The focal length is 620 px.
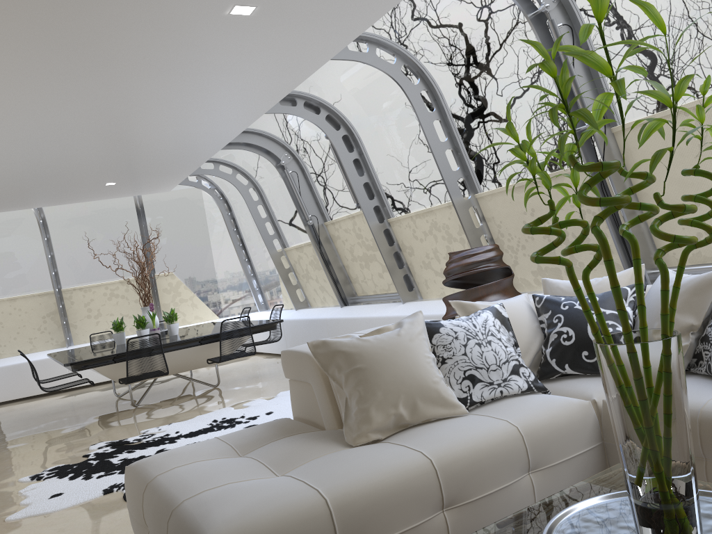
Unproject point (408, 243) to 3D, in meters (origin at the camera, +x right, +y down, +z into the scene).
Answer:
(0.61, -0.27, 7.11)

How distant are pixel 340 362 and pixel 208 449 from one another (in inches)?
30.5

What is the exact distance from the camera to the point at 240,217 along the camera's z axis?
10.9 metres

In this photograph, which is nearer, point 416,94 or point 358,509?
point 358,509

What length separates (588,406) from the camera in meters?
2.79

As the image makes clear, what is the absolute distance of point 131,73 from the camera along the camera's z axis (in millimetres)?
4492

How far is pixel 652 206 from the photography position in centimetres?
159

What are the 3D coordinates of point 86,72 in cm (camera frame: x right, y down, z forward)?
(-189, -137, 434)

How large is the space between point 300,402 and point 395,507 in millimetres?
1249

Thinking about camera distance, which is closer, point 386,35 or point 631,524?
point 631,524

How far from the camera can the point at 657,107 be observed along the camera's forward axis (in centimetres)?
422

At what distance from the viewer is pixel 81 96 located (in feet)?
15.7

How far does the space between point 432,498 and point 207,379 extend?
7.09 m

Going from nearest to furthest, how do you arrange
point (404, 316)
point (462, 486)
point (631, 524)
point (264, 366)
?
1. point (631, 524)
2. point (462, 486)
3. point (404, 316)
4. point (264, 366)

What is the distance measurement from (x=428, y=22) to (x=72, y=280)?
8071mm

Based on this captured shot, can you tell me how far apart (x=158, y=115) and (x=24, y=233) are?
5969 millimetres

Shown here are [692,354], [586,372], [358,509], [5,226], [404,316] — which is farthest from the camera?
[5,226]

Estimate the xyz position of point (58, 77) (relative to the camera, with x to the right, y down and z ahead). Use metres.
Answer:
(-2.09, -1.33, 4.34)

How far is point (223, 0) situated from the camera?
3.61 m

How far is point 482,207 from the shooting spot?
589 centimetres

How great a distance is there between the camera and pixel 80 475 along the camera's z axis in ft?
15.5

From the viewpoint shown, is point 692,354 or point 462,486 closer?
point 462,486

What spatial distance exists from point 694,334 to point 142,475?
259cm
